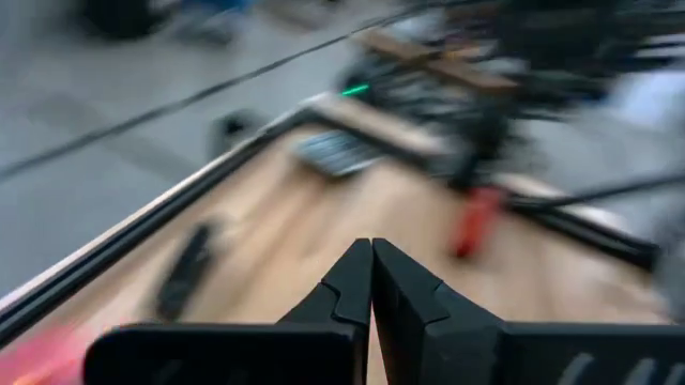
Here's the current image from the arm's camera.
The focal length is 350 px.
which one is more distant the grey calculator at (337,152) or the surface at (253,90)
The surface at (253,90).

Report the point-to-point distance between the surface at (259,102) and the grey calculator at (337,152). Round it.
~228 centimeters.

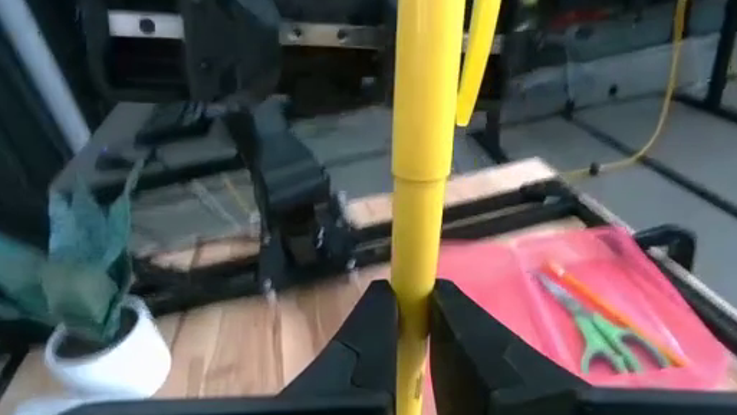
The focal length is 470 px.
which one is more distant the yellow pencil at (423,94) or the orange pencil at (591,293)
The orange pencil.

Report the point-to-point distance between the pink case at (605,323) and the orange pencil at (591,293). Round it.
~5 centimeters.

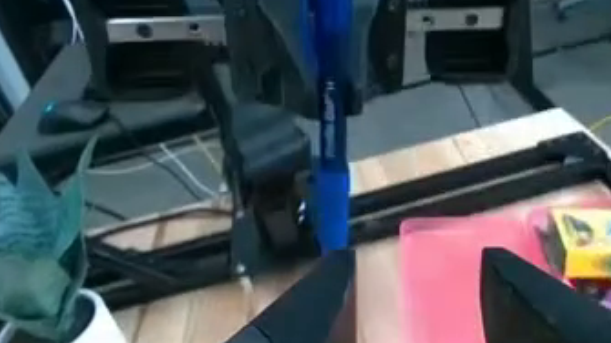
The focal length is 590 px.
which one is more distant the surface at (48,258) or the surface at (301,141)
The surface at (301,141).

Report the point-to-point distance between the surface at (301,141) and the surface at (48,258). Round it.
~25 centimeters.

